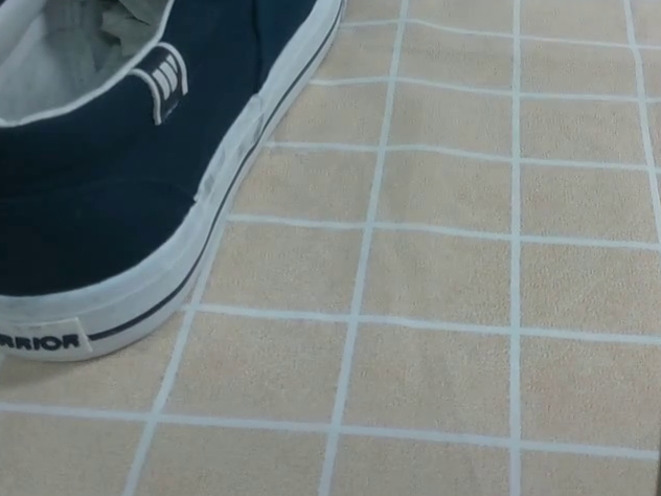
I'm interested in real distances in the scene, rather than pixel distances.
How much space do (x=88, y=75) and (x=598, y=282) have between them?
187 mm

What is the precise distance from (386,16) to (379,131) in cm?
7.8

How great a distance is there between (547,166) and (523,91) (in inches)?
1.77

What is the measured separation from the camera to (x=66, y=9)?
328 millimetres

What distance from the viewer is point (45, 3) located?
0.312m

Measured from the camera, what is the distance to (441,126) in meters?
0.343

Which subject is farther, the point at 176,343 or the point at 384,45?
the point at 384,45

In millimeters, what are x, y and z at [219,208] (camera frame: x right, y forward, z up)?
(-35, 302, 12)

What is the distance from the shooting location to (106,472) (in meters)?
0.248

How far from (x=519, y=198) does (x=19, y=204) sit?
0.157 metres

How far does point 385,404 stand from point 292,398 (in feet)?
0.083

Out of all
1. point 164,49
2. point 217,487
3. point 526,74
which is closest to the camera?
point 217,487

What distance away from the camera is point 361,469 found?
0.243 m

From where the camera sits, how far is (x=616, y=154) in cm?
32.7

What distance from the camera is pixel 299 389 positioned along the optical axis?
26.2 centimetres

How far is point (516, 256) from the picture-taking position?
0.294 meters

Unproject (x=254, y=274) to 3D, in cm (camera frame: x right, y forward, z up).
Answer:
(-2.3, 29.4, -0.8)

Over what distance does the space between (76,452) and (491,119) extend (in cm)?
18.3

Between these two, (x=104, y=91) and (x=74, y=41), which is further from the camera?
(x=74, y=41)

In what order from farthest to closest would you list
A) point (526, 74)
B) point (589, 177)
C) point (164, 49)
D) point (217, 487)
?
point (526, 74) > point (589, 177) > point (164, 49) > point (217, 487)

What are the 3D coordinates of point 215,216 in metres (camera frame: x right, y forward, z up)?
(-0.035, 0.301, 0.010)

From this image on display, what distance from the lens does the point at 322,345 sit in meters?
0.273
